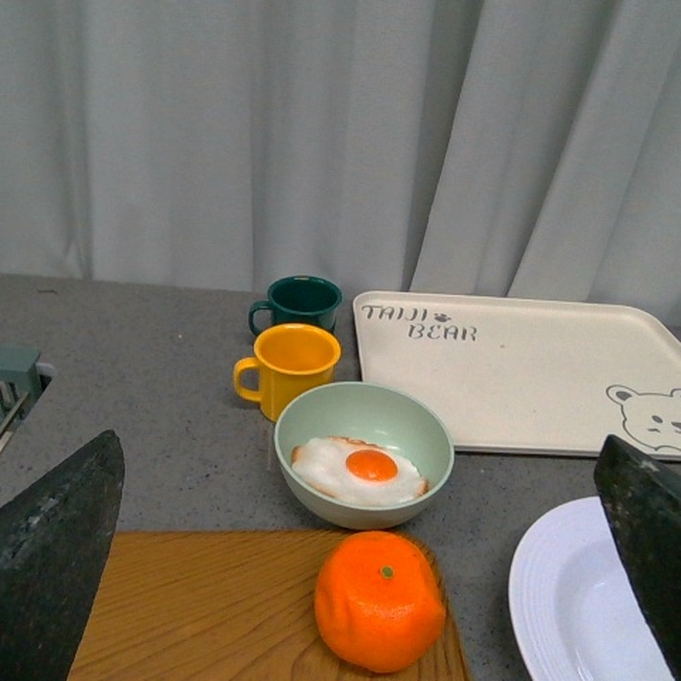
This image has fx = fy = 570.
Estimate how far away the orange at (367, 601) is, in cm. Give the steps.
Physical span ~ 7.1 cm
Edges: (315, 601), (441, 601)
Span in pixels = 441 - 315 = 126 px
Distance = focal length * physical span / span in pixels = 570 * 7.1 / 126 = 32.1 cm
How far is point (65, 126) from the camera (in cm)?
63.5
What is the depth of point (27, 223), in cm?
68.8
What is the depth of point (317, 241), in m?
0.69
